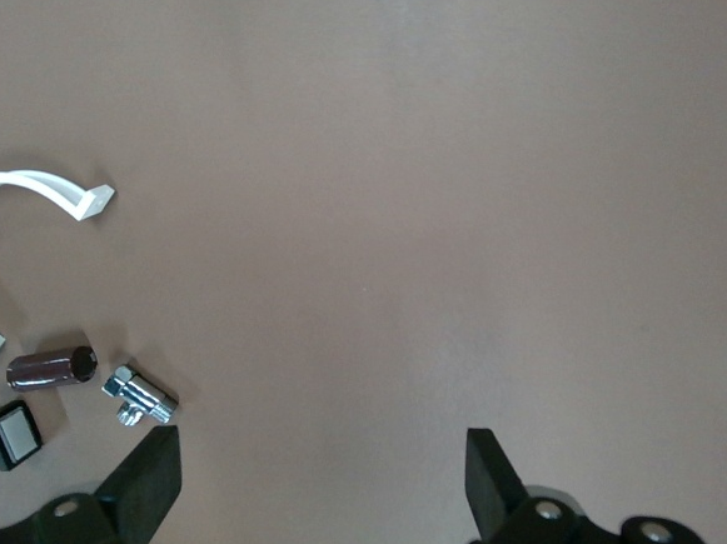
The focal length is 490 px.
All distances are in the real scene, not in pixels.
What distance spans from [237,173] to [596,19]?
257 mm

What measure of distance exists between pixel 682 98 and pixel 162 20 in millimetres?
348

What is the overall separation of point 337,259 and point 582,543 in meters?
0.275

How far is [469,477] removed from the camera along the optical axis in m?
0.146

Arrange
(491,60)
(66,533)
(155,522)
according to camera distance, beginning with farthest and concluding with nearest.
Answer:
(491,60), (155,522), (66,533)

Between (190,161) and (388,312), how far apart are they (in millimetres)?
183

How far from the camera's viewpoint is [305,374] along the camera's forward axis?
386 mm

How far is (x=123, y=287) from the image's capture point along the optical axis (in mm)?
382

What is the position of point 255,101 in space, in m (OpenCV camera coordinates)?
(-0.075, -0.119, 0.336)

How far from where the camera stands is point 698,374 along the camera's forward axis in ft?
1.166

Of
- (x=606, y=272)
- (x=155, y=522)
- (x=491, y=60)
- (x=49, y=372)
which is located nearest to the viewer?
(x=155, y=522)

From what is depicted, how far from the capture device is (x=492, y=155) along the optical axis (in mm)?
330

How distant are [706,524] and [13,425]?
22.61 inches

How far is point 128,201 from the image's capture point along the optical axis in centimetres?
36.3

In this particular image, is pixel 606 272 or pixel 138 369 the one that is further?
pixel 138 369

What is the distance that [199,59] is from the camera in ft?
1.089

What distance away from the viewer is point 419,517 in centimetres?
41.0

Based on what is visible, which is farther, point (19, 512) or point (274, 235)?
point (19, 512)

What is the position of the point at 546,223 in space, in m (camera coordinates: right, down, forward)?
(0.127, -0.034, 0.338)

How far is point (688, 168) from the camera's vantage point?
321 mm

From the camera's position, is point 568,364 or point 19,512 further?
point 19,512

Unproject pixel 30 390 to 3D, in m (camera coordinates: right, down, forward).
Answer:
(-0.274, 0.098, 0.390)

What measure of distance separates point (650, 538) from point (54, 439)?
0.482 metres
